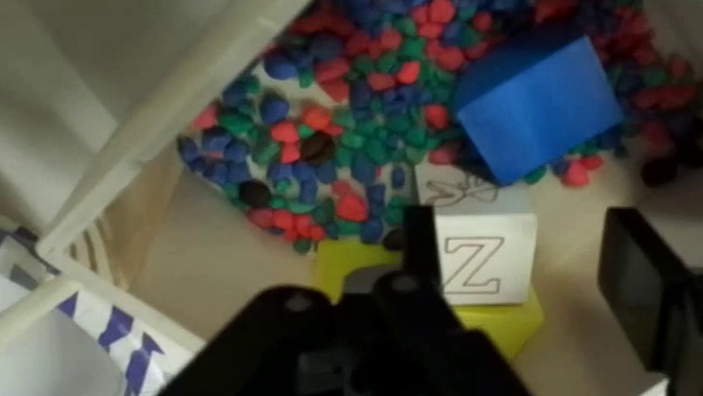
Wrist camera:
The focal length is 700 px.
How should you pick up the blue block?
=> Grip it gently by two opposite sides.
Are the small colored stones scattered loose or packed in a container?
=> Scattered loose
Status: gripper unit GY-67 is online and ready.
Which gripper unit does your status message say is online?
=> The status message says gripper unit GY-67 is online.
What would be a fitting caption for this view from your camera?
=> Toy blocks sit beside a scattering of colorful pebbles beneath a black gripper.
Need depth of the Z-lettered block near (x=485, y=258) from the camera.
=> 183 millimeters
